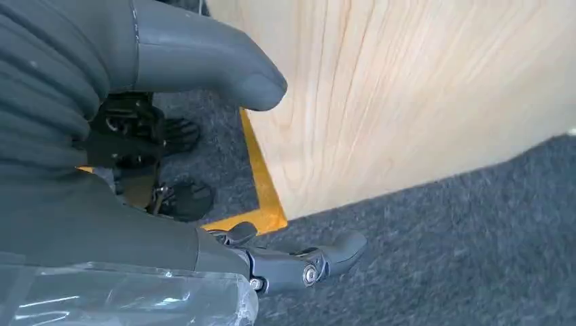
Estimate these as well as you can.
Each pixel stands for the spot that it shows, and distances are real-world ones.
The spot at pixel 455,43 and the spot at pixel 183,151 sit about 71cm from each other.
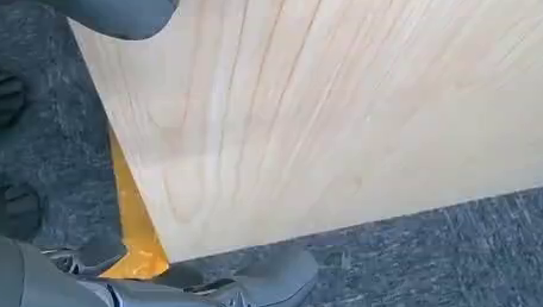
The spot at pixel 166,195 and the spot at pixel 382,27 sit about 22cm from each other.
